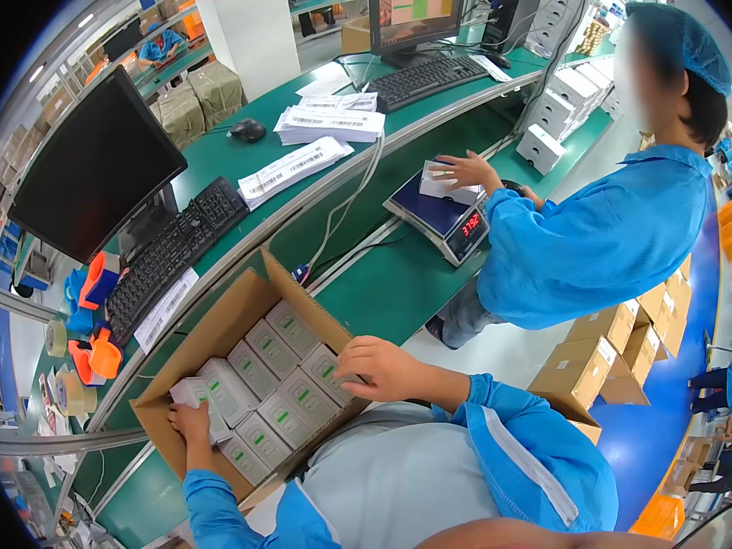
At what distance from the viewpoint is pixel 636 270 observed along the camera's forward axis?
27.0 cm

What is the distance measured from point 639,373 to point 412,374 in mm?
1530

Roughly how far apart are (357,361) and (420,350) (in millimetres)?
1457

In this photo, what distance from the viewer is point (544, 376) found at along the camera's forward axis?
128.9 centimetres

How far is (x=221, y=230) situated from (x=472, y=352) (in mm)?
1356

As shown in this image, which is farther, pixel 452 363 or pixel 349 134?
pixel 452 363

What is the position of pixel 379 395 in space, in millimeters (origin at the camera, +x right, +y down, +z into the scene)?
(19, 186, 406)

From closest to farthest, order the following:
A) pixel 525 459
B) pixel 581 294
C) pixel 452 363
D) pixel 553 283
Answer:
pixel 525 459 → pixel 581 294 → pixel 553 283 → pixel 452 363

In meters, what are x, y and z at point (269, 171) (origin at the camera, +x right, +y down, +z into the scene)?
(-0.195, -0.209, 0.516)

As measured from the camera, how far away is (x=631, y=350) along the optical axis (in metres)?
0.951

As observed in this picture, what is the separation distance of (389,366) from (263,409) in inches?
16.30

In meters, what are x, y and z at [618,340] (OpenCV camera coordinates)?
(1.291, 0.320, 0.975)

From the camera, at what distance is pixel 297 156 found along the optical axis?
525 millimetres

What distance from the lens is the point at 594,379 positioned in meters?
0.964

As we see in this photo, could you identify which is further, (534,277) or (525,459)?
(534,277)

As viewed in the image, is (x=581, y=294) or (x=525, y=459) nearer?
(x=525, y=459)

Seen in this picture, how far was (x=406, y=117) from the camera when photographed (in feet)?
1.912

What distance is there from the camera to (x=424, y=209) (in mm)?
847

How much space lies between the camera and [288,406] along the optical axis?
61.3 centimetres

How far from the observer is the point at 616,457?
107.4 cm

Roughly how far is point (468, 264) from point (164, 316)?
85.6 centimetres

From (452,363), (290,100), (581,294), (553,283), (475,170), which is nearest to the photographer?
(581,294)

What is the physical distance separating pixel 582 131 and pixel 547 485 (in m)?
1.715
